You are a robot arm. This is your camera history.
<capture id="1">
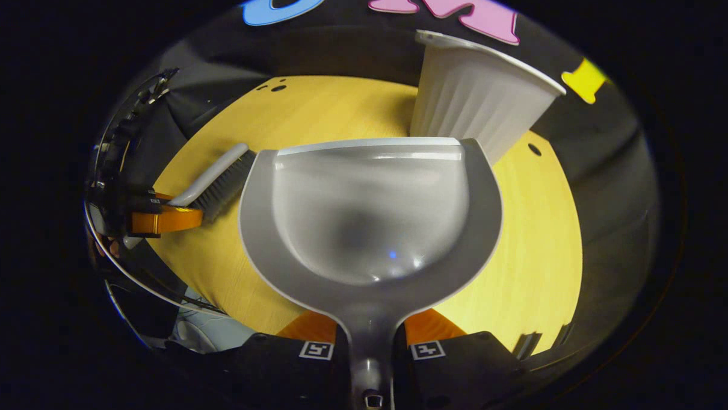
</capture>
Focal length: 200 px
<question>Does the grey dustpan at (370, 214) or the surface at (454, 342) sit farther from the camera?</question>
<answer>The grey dustpan at (370, 214) is further away.</answer>
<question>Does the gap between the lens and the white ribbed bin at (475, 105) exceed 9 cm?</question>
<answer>yep</answer>
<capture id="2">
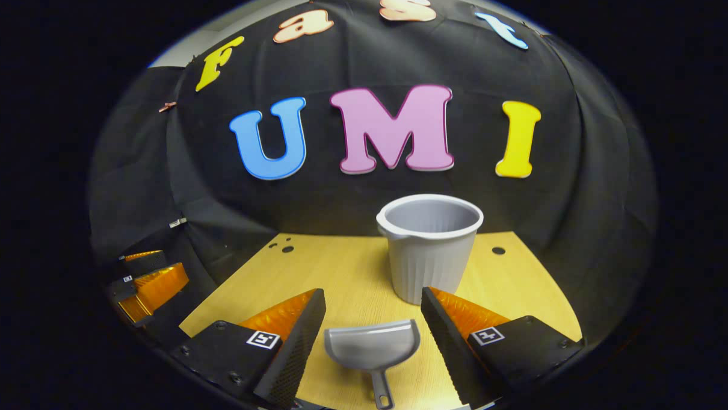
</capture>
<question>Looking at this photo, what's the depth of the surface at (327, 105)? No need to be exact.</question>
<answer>55 cm.</answer>
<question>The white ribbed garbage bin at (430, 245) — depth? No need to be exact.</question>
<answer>It's about 34 cm away.</answer>
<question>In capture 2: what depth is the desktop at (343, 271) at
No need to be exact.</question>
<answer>66 cm, roughly.</answer>
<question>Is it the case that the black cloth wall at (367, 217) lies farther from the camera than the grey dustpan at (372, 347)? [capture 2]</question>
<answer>yep</answer>
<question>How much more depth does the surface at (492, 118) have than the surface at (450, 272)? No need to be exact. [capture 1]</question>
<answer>7 cm behind.</answer>
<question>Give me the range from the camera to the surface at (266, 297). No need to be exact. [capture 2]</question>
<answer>Somewhere near 52 cm.</answer>
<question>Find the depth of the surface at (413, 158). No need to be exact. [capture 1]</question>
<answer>16 cm, roughly.</answer>
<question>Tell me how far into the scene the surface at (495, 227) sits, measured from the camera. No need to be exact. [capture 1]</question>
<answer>Around 11 cm.</answer>
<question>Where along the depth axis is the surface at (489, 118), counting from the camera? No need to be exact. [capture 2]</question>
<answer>It's 50 cm away.</answer>
